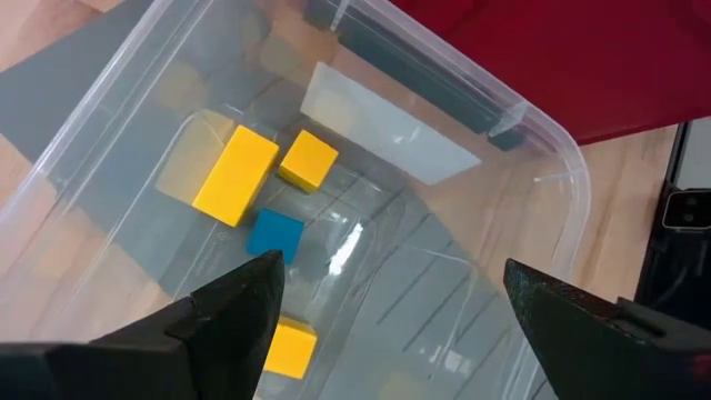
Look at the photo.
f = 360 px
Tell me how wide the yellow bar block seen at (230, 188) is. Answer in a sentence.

The yellow bar block seen at (230, 188) measures 3 centimetres across.

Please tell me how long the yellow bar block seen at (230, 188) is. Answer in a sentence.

Measured along its longest side, the yellow bar block seen at (230, 188) is about 6 centimetres.

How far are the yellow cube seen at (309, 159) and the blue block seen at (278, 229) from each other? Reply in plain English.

Straight-line distance, the yellow cube seen at (309, 159) to the blue block seen at (278, 229): 5 centimetres.

